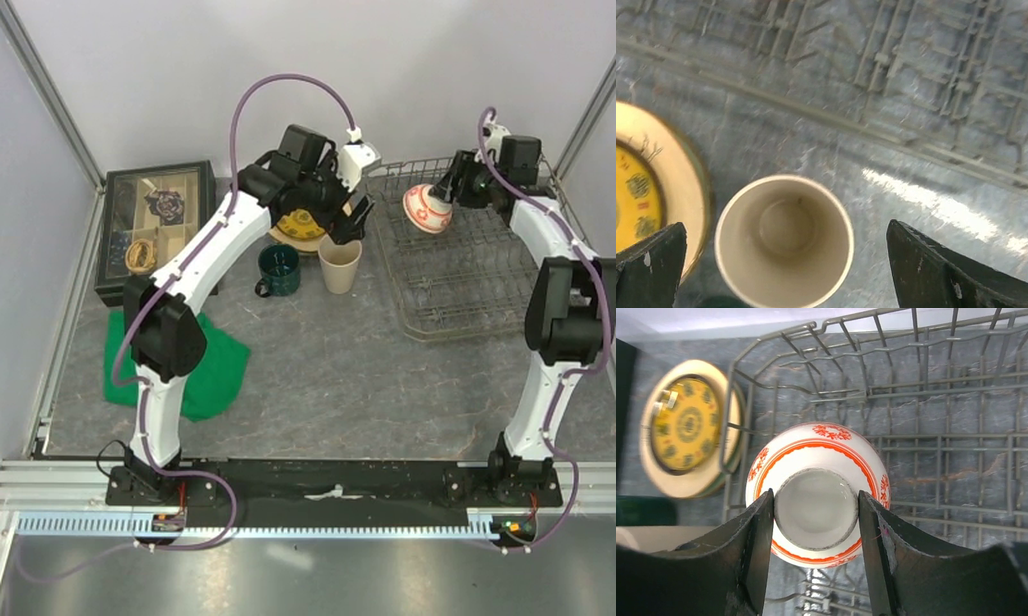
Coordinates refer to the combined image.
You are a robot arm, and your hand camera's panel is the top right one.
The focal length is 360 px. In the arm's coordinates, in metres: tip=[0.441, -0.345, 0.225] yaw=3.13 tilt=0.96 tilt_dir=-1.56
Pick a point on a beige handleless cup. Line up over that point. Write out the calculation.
Beige handleless cup: pixel (784, 240)
Going straight down, the gripper lands at: (798, 222)
Offset right in the picture ≈ -0.013 m
Offset up in the picture ≈ -0.017 m
Picture right, in the arm's axes = (cos(yaw), sin(yaw)) = (cos(3.13), sin(3.13)) = (-1.000, 0.012)
Picture up, in the arm's axes = (-sin(yaw), cos(yaw)) = (-0.012, -1.000)
Move = offset right · picture right + offset up · picture up = -0.013 · (-1.000, 0.012) + (-0.017) · (-0.012, -1.000) = (0.013, 0.017) m
Target = tip + move = (0.441, -0.345) + (0.013, 0.017) = (0.454, -0.328) m
Distance to move = √(0.013² + 0.017²) = 0.021 m
Lined up before moving (within 0.02 m)? 0.021 ≥ 0.02, so no
